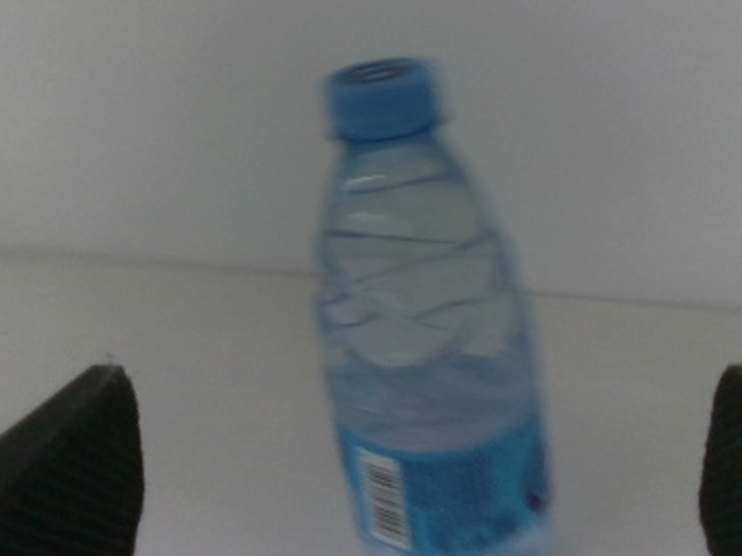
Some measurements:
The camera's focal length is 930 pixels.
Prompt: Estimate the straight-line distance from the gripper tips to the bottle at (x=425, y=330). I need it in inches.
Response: About 5.5 in

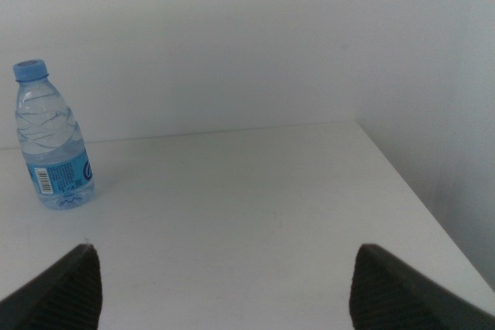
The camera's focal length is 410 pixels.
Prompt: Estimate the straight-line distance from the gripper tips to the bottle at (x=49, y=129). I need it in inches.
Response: About 14.5 in

